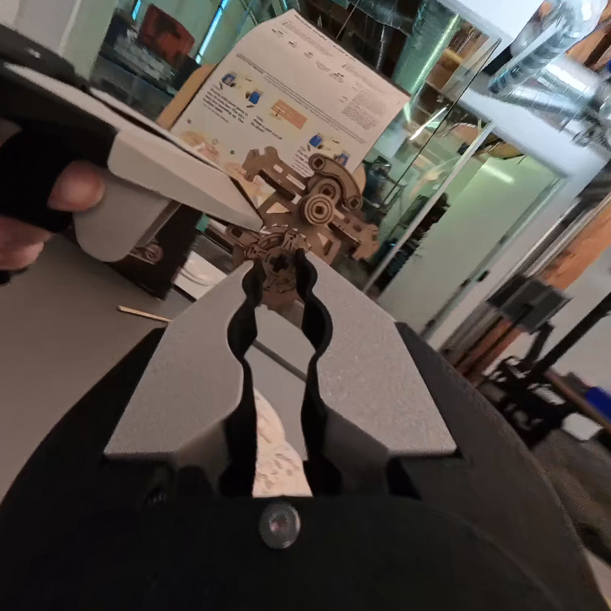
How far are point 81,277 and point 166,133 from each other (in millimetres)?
378

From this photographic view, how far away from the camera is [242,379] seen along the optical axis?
7.9cm

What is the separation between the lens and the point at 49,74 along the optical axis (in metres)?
0.13

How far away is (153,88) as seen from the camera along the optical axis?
3441 mm

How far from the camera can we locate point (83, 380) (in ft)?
1.08

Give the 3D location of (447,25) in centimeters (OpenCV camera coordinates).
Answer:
(136.4, -274.0, 327.7)

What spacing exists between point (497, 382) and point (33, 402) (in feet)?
8.63

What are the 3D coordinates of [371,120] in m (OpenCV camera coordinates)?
(0.107, -0.309, 0.559)

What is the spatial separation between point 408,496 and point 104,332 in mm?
422

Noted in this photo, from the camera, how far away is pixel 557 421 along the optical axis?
7.232 feet

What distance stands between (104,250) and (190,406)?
106 mm

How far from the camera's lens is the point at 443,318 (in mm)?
4240

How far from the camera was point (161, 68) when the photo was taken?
10.278 feet

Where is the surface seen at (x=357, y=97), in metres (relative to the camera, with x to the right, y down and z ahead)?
(0.085, -0.354, 0.566)

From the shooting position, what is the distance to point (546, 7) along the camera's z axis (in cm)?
260.1

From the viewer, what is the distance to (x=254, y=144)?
0.54 meters

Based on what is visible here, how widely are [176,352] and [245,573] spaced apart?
0.166ft
